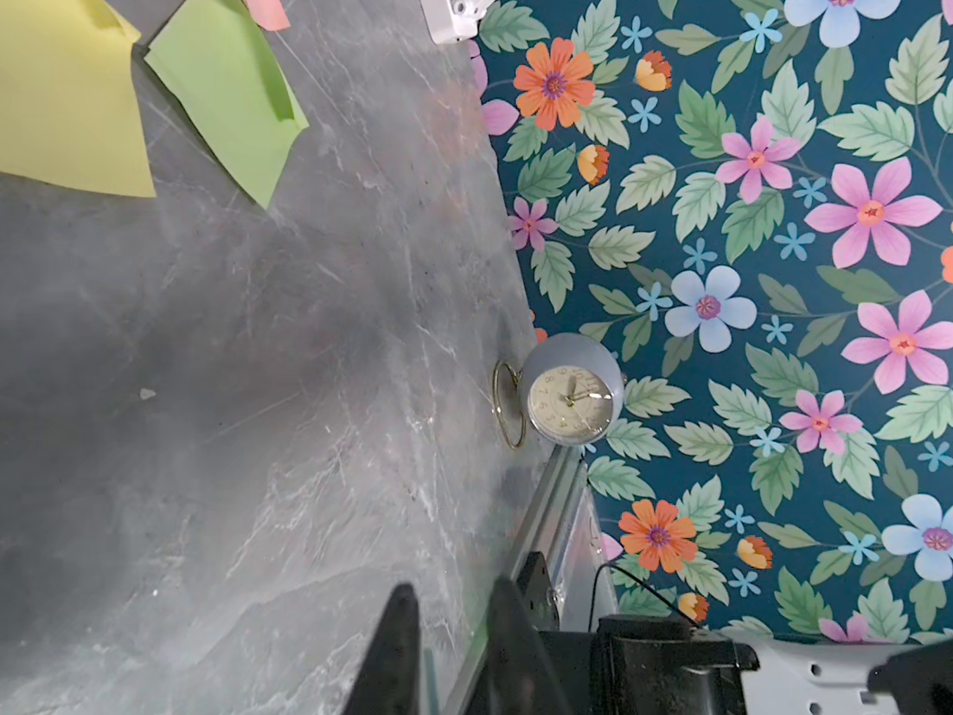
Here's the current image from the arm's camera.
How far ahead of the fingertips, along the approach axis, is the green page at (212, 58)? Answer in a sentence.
The remaining forward travel before the fingers are even with the green page at (212, 58) is 7.9 inches.
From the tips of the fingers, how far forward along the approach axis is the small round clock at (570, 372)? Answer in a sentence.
To be level with the small round clock at (570, 372), the gripper must still advance 12.9 inches.
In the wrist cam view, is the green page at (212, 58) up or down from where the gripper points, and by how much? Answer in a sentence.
Viewed through the wrist-mounted camera, the green page at (212, 58) is displaced vertically from the gripper's boresight by 2.2 inches up.
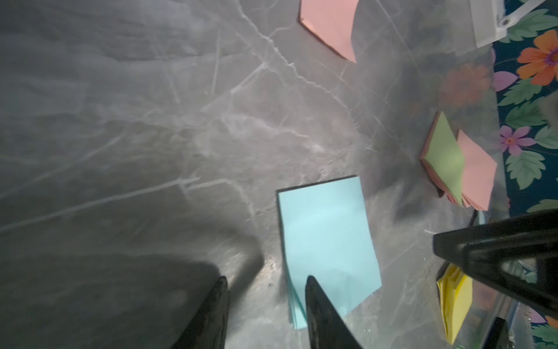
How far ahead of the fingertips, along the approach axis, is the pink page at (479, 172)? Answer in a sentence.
The remaining forward travel before the fingers are even with the pink page at (479, 172) is 7.2 inches.
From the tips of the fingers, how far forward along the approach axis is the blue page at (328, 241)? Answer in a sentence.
To be level with the blue page at (328, 241), the gripper must still advance 1.4 inches.
